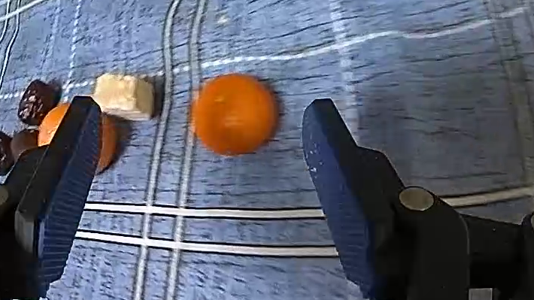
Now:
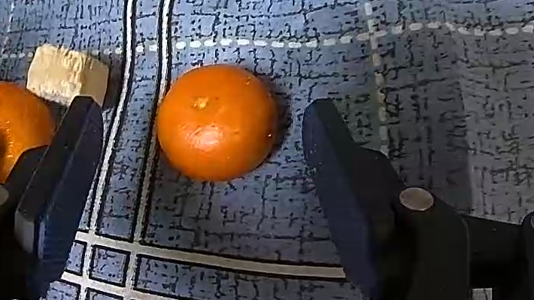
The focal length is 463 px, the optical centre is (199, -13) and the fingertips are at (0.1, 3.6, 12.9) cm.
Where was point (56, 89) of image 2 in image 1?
[116, 105]
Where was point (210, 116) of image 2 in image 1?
[227, 110]
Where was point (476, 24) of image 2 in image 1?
[419, 30]
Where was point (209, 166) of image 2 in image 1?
[229, 146]
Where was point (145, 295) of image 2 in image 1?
[189, 245]
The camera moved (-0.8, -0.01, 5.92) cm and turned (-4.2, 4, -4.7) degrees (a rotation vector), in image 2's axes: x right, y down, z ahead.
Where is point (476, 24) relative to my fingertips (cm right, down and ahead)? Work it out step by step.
In image 1: (419, 30)
Lens distortion: too large to triangulate
Estimated depth ≈ 12.3 cm
Right of the camera ≈ 8.5 cm
Down from the camera ≈ 1.1 cm
From the fingertips = (right, down, depth) - fingertips = (8.5, 1.1, 12.3) - (0.1, 3.6, 12.9) = (8.4, -2.5, -0.6) cm
Between the fingers? no
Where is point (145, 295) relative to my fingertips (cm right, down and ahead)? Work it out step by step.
In image 1: (189, 245)
Lens distortion: too large to triangulate
Estimated depth ≈ 11.3 cm
Right of the camera ≈ -1.6 cm
Down from the camera ≈ 9.0 cm
From the fingertips = (right, down, depth) - fingertips = (-1.6, 9.0, 11.3) - (0.1, 3.6, 12.9) = (-1.7, 5.4, -1.6) cm
Between the fingers? no
